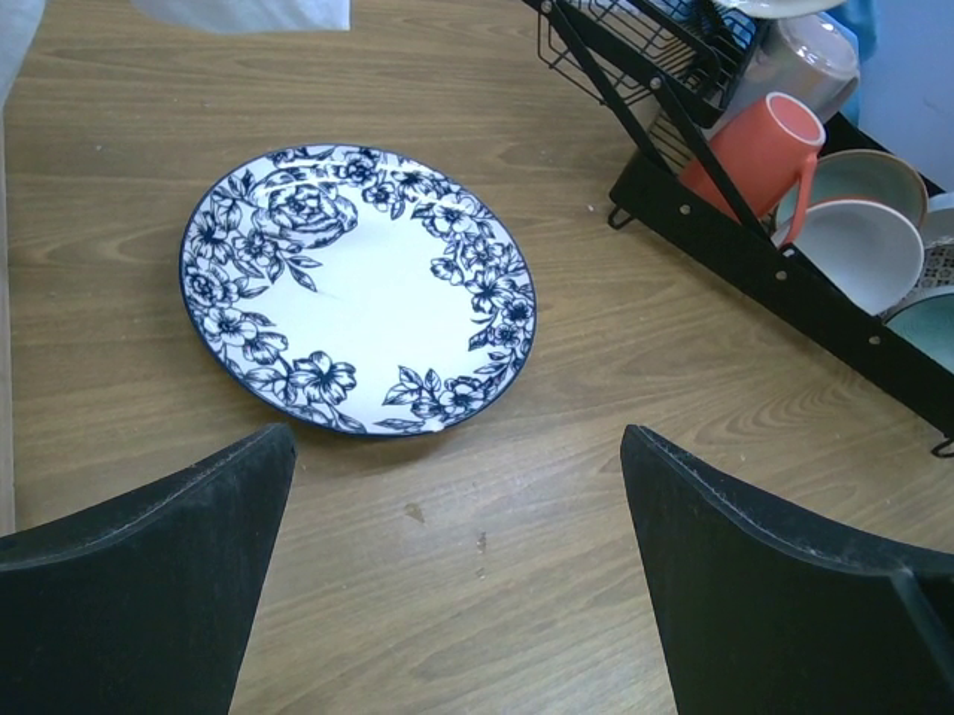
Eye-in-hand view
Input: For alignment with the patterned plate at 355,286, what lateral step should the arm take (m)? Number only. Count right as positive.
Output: -0.072
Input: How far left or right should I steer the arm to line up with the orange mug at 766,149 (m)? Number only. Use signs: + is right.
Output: 0.227
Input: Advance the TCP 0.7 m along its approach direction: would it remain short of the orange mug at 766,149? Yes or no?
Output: No
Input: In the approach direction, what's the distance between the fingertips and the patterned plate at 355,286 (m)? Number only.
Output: 0.190
